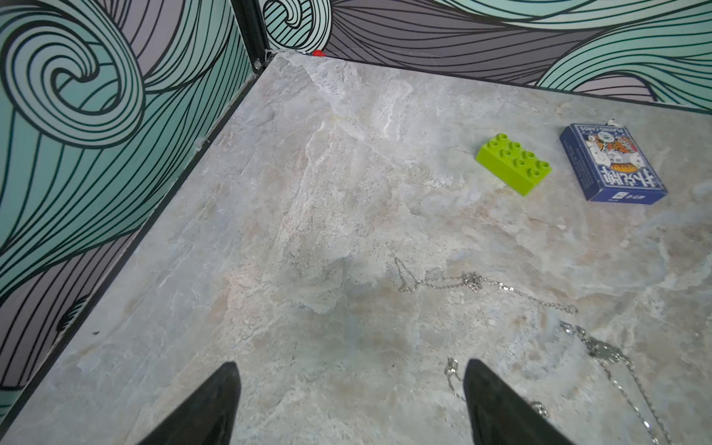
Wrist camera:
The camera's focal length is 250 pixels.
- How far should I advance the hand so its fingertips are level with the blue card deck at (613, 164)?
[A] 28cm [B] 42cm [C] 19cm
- C
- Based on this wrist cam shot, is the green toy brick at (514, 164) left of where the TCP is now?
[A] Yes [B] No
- B
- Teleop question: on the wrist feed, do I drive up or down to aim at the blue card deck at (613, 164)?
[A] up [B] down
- A
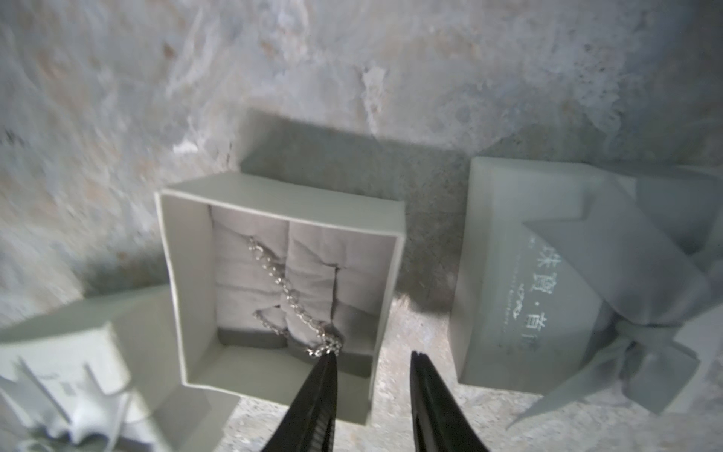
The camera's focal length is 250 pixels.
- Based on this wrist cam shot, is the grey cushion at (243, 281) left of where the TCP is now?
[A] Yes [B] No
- A
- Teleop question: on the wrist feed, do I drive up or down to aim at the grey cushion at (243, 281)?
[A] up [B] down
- A
